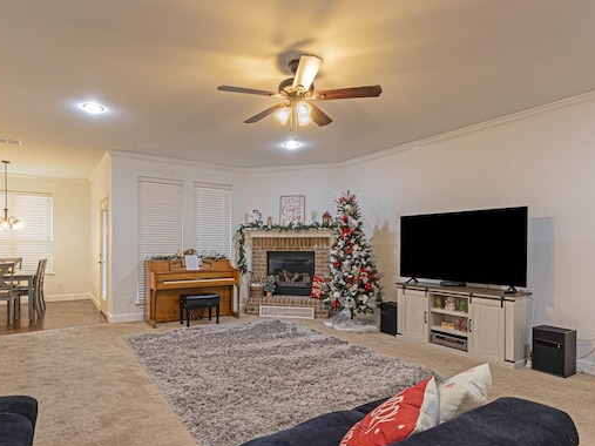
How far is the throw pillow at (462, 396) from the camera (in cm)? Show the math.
Edge pixels: (488, 363), (440, 422)
Physical span ≈ 22.2 cm
Span in pixels = sqrt((488 - 440)^2 + (422 - 363)^2) = 76 px
Focal length ≈ 380 px
Depth = focal length * physical span / span in pixels = 380 * 22.2 / 76 = 111.0 cm
